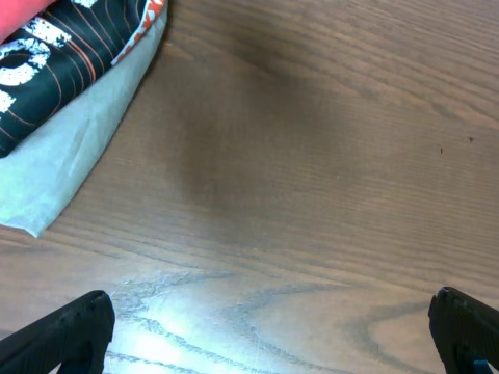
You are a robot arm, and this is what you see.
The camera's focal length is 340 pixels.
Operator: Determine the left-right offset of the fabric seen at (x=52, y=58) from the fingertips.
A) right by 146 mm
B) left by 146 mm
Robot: B)
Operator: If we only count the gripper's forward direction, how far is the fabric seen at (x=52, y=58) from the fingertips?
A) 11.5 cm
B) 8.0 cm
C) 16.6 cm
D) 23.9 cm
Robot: C)
